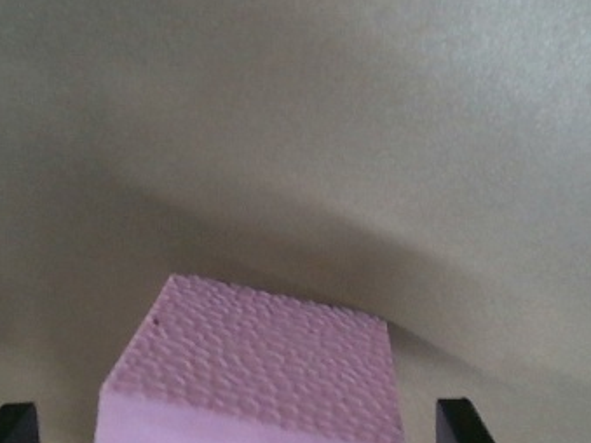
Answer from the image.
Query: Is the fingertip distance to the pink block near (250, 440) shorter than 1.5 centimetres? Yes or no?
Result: No.
